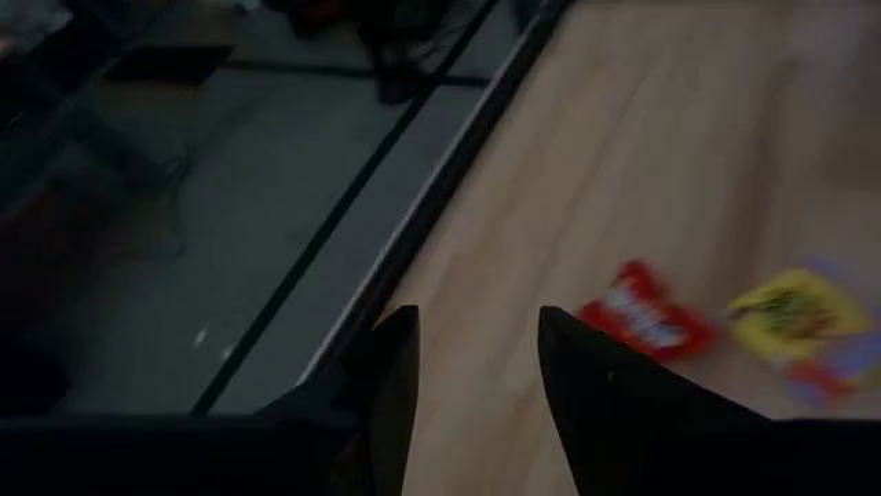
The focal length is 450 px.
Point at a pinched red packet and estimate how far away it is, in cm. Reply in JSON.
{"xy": [635, 314], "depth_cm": 32.7}
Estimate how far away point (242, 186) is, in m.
2.156
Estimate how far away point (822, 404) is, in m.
0.273
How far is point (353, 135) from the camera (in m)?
2.077
